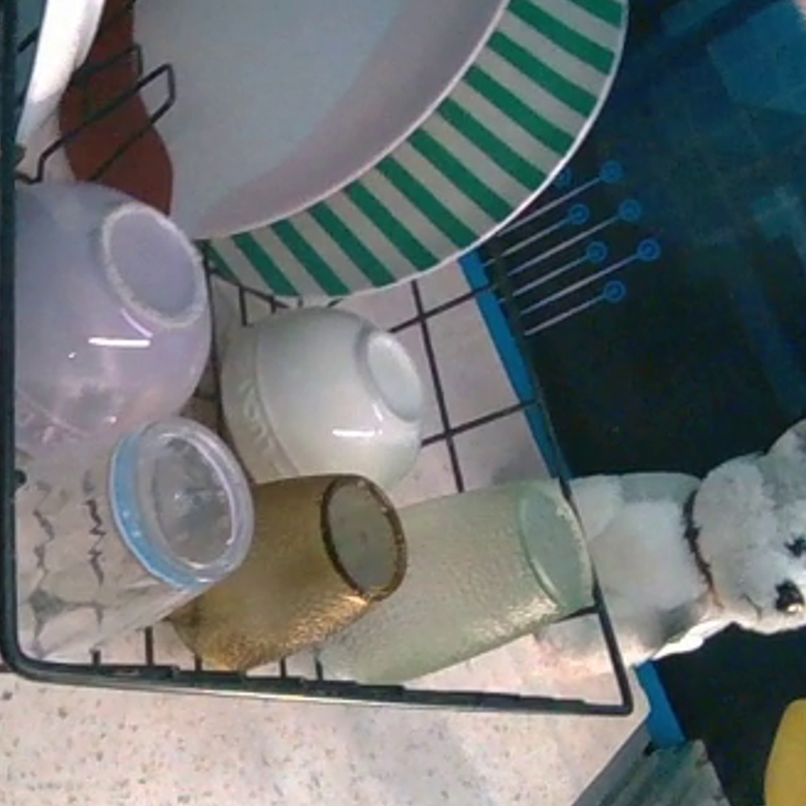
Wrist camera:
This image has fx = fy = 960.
Prompt: Please report the left/right offset of the green-striped plate at 516,114 from the gripper. Report lengths in m.
Response: Right by 0.101 m

Prompt: In the approach direction, what's the distance between the fingertips and the green-striped plate at 516,114? Report lengths in m.
Response: 0.375 m

